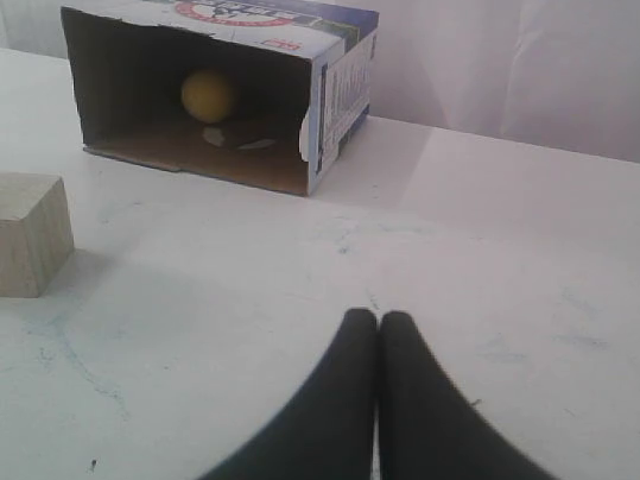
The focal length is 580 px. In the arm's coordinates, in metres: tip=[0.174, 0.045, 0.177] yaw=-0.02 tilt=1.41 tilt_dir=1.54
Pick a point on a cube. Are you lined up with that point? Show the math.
Cube: at (30, 234)
Going straight down, the gripper lands: below the picture
Offset right in the picture: about -0.212 m
Offset up in the picture: about 0.228 m
Picture right, in the arm's axes = (cos(yaw), sin(yaw)) = (cos(-0.02), sin(-0.02)) = (1.000, -0.020)
Picture up, in the arm's axes = (-sin(yaw), cos(yaw)) = (0.020, 1.000)
Move = offset right * picture right + offset up * picture up = -0.212 * (1.000, -0.020) + 0.228 * (0.020, 1.000) = (-0.207, 0.232) m
Goal = tip + move = (0.174, 0.045) + (-0.207, 0.232) = (-0.033, 0.277) m
Length of the move = sqrt((-0.207)^2 + 0.232^2) = 0.311 m
Lined up (within 0.02 m)? 0.311 >= 0.02, so no
